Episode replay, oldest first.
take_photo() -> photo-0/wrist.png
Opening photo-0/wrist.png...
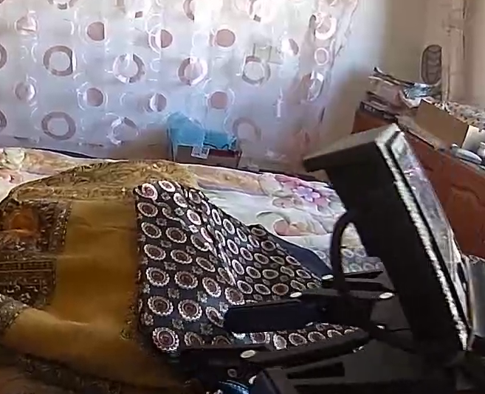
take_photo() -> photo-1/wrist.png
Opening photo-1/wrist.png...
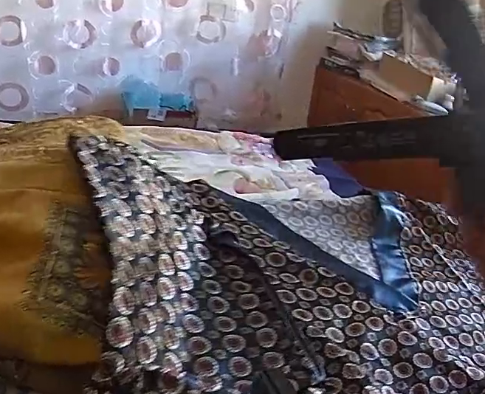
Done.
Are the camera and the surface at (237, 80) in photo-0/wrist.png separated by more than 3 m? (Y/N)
N
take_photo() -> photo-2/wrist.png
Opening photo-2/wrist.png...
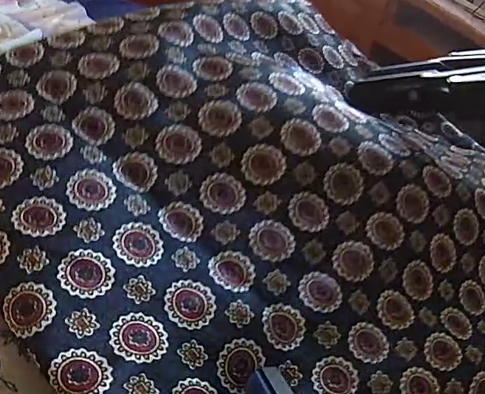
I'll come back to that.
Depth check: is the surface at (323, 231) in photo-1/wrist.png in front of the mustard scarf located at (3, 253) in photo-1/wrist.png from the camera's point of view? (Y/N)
N
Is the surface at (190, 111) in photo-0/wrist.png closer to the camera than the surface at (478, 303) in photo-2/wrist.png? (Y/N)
N
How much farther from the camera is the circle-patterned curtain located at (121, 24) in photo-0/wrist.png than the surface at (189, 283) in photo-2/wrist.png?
1.8 m
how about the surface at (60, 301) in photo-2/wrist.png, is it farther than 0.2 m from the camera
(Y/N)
N
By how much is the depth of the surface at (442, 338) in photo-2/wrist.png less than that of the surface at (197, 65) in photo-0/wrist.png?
1.9 m
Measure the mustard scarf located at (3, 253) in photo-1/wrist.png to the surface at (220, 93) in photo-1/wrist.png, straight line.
2.0 m
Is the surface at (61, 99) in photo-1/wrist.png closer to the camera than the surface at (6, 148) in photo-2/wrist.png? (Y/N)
N
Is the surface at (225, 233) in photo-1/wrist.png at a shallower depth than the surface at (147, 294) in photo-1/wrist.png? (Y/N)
N
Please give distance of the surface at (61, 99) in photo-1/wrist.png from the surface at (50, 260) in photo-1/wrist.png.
1.9 m
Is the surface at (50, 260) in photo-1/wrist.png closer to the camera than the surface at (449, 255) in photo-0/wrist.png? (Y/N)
N
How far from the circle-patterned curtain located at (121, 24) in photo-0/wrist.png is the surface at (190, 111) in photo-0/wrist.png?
0.5 m
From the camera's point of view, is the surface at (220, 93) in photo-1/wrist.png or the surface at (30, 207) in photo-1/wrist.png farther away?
The surface at (220, 93) in photo-1/wrist.png
